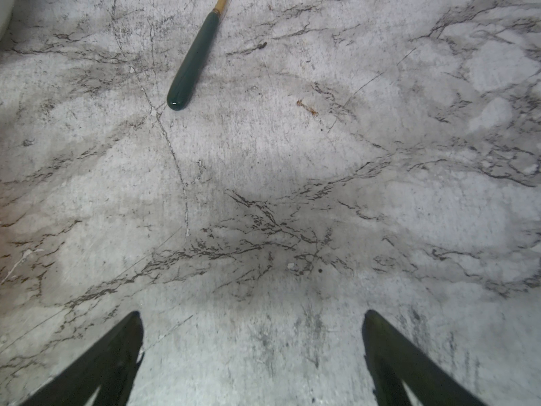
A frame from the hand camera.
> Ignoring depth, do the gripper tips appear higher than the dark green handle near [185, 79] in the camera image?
No
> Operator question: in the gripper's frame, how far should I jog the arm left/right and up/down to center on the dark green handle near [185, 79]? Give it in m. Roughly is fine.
Left by 0.05 meters, up by 0.09 meters
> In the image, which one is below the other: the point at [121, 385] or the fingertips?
The point at [121, 385]
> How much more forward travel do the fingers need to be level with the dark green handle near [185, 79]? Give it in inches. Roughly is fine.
About 5 inches
